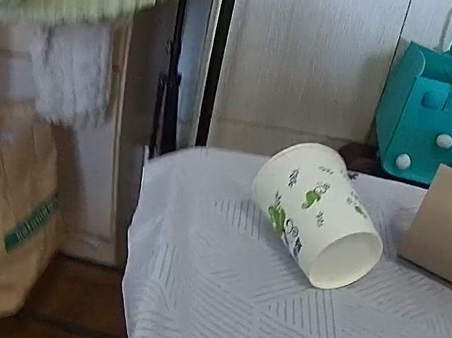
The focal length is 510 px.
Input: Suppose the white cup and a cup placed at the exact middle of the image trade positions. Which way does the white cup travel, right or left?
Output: Left.
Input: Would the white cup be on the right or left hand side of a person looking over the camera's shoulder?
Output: Right.
